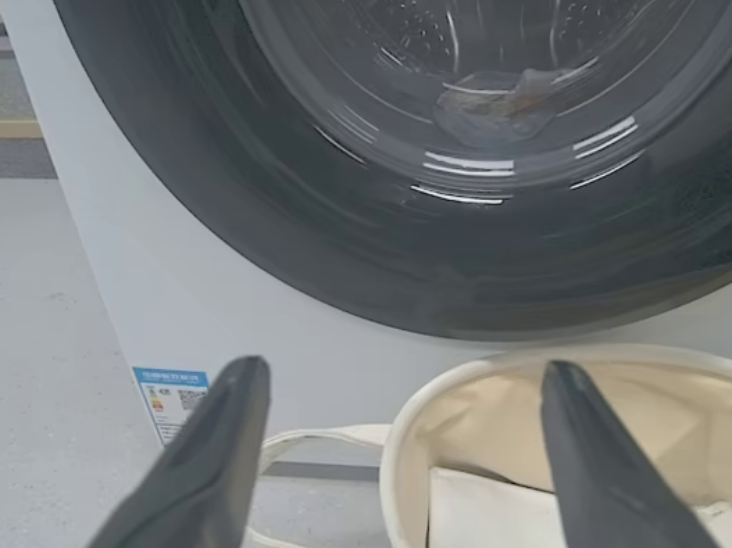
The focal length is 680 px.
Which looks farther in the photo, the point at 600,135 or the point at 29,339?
the point at 29,339

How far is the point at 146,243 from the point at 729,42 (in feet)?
1.352

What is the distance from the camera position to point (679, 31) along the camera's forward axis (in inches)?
15.45

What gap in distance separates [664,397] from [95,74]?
441mm

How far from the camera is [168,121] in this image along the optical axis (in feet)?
1.376

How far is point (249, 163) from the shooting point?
0.434 meters

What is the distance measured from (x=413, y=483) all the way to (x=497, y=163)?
9.08 inches

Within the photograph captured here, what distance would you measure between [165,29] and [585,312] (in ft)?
1.008

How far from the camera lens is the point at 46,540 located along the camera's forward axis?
666 millimetres

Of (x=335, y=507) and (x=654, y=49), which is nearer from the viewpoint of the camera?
(x=654, y=49)

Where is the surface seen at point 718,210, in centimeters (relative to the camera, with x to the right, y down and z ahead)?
(20.8, -3.8, 38.7)

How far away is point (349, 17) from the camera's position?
1.436ft

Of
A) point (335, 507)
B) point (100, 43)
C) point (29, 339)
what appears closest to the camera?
point (100, 43)

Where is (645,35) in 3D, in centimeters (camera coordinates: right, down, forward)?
(16.9, -14.5, 40.5)

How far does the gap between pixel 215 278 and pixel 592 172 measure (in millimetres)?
286

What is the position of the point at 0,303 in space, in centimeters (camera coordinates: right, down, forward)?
(-51.7, 4.3, 101.0)

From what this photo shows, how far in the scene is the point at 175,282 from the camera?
543mm

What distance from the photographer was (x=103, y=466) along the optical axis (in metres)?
0.735

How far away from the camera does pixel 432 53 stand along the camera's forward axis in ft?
1.472

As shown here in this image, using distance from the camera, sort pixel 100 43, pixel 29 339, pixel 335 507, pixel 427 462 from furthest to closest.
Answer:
pixel 29 339 → pixel 335 507 → pixel 427 462 → pixel 100 43

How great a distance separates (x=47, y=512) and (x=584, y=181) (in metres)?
0.605

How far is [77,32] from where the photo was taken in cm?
39.3

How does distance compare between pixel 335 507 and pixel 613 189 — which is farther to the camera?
pixel 335 507
